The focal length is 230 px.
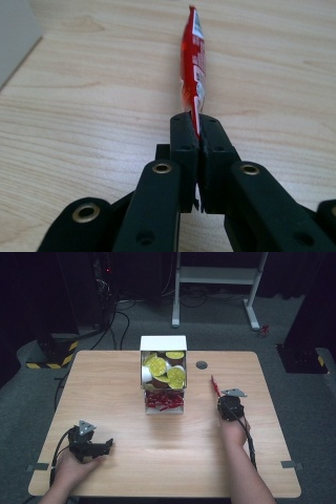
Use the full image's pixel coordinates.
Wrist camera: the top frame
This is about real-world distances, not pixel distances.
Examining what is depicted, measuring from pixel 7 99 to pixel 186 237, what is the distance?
5.69 inches

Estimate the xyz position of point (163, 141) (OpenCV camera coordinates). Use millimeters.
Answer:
(-3, 9, 142)

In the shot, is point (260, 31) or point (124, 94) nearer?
point (124, 94)

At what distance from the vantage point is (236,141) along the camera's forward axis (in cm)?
14.3

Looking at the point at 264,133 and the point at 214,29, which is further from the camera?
the point at 214,29

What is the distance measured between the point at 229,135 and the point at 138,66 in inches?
3.41

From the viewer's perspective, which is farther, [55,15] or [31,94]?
[55,15]

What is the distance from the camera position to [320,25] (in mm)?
217

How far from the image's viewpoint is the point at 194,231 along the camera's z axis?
0.11 meters

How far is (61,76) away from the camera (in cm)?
16.8

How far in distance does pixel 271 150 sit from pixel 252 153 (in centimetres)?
1.3

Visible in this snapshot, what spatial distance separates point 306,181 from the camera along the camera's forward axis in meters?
0.13

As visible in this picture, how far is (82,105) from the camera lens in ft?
0.51

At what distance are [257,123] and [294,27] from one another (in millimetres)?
126

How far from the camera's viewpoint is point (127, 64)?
17.7 centimetres

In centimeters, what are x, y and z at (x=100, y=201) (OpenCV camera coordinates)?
(-1.8, 2.0, 6.2)

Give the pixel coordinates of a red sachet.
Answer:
(193, 67)

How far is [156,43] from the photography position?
192 millimetres
